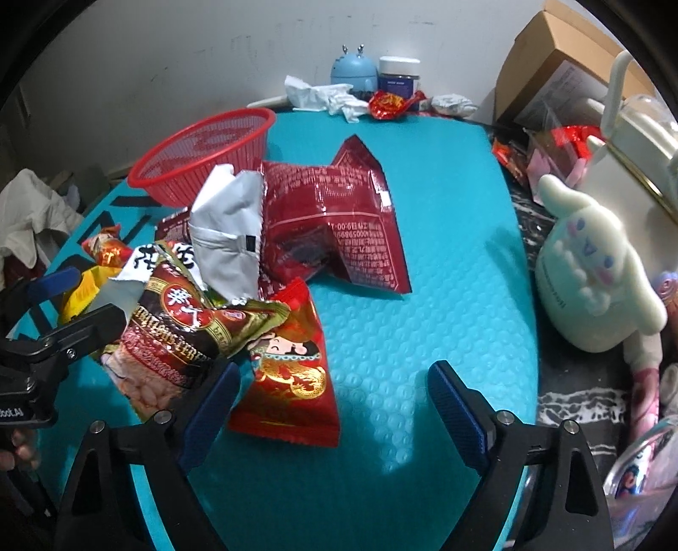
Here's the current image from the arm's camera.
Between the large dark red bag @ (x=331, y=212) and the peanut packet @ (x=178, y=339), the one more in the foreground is the peanut packet.
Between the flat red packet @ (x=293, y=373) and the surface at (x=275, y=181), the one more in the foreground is the flat red packet @ (x=293, y=373).
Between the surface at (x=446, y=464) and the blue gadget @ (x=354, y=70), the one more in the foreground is the surface at (x=446, y=464).
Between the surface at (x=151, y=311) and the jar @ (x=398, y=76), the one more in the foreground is the surface at (x=151, y=311).
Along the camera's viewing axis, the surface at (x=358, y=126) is 0.315 meters out.
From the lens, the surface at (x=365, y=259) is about 0.133 meters away.
